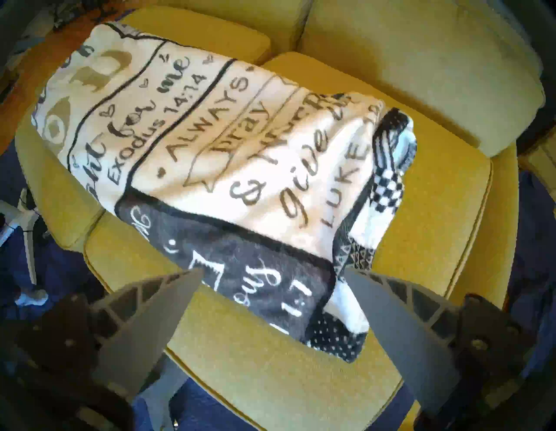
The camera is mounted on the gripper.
The camera sees point (366, 249) at a depth of 24.5cm.
Point (192, 335) lies at roughly 27.9cm from the camera.
The z-distance from the camera to point (179, 249) is 26.3cm.
Relative to the camera, point (437, 82) sits at a depth of 39.6cm.
From the lens, point (427, 50) is about 37.0cm away.
